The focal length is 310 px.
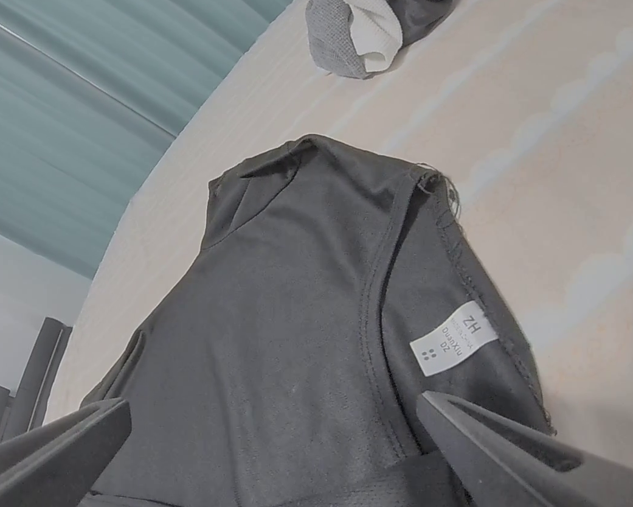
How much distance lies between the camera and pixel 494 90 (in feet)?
0.556

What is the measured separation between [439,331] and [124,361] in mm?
401

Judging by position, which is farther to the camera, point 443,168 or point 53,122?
point 53,122

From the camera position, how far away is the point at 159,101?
1416mm

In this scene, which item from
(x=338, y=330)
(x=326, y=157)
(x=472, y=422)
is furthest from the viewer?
(x=326, y=157)

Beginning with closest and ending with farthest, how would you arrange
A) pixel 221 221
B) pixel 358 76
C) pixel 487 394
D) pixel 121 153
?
pixel 487 394 → pixel 358 76 → pixel 221 221 → pixel 121 153

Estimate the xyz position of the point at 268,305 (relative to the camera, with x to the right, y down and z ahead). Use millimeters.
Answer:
(-34, 38, 224)

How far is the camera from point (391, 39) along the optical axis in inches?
9.65

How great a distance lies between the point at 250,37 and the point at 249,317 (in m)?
1.523

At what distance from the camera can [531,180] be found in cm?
13.3

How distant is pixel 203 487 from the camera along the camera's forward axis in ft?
0.573

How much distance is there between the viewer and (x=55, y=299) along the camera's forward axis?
6.490ft

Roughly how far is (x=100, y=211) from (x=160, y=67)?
1.103m

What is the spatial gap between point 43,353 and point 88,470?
2.610 metres

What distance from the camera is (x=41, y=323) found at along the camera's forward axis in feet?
6.026

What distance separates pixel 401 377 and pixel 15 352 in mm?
2744

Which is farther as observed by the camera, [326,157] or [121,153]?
[121,153]

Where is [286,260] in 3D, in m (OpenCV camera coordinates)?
(-0.022, 0.005, 0.232)

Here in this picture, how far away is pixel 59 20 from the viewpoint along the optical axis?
98.3cm

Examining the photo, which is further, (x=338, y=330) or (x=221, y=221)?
(x=221, y=221)

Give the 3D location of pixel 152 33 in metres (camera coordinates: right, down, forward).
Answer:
(-0.746, -1.053, 1.173)

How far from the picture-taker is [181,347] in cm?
28.7

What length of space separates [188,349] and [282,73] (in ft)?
1.578
